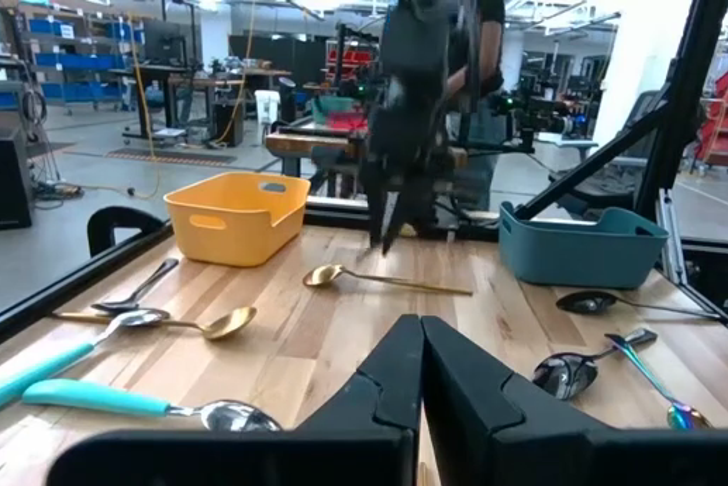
[INFO] sideways move to the teal-handled utensil located at (x=227, y=414): left: 12.3 cm
[INFO] the teal-handled utensil located at (x=227, y=414) forward offset from the jaw tips along the approach axis: 17.4 cm
[INFO] the teal-handled utensil located at (x=227, y=414) above/below tool axis (wrist cam): down: 16.4 cm
